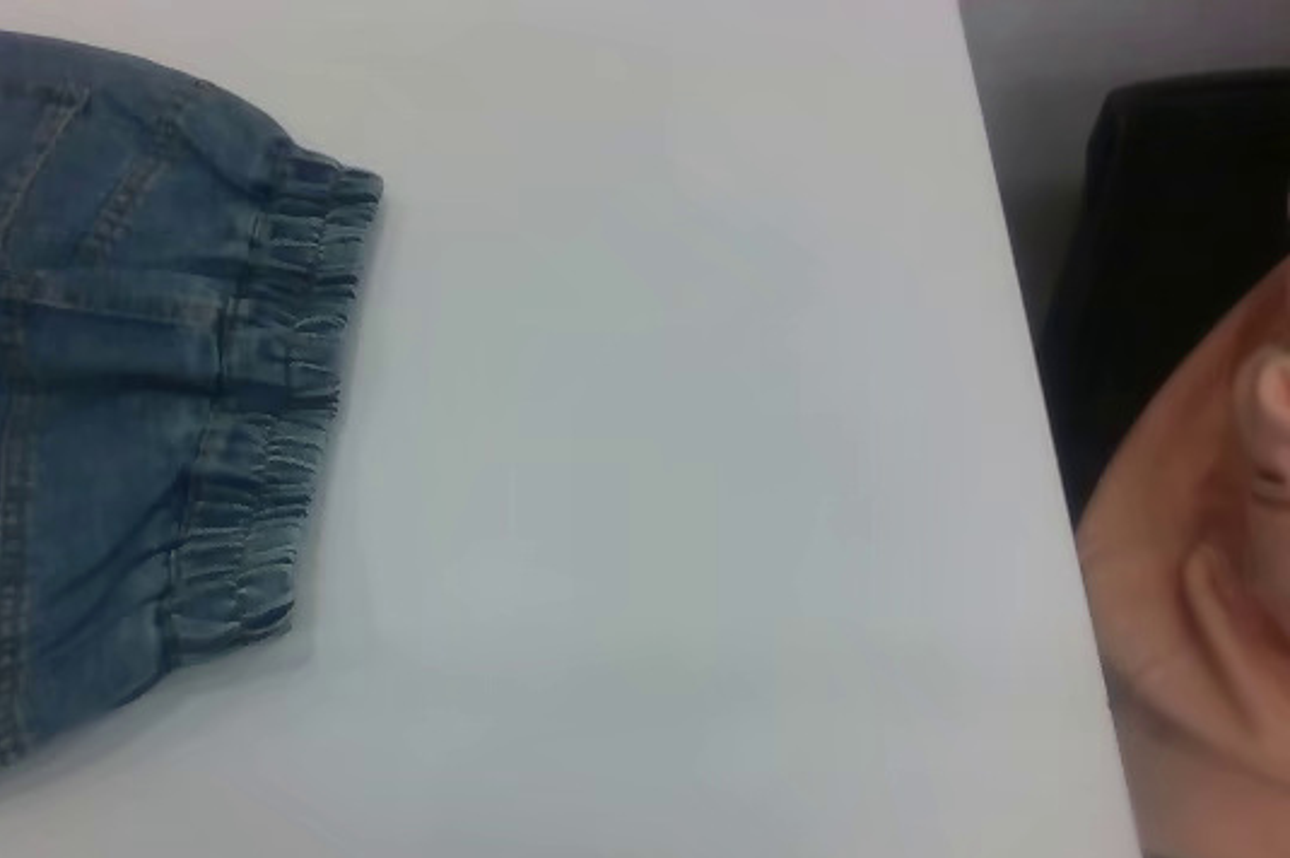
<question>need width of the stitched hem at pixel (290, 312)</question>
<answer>4.0 cm</answer>
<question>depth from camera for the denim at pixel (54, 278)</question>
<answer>52.5 cm</answer>
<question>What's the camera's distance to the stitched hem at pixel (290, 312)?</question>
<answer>53.2 cm</answer>
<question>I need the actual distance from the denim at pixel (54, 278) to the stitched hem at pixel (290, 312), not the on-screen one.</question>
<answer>8.4 cm</answer>
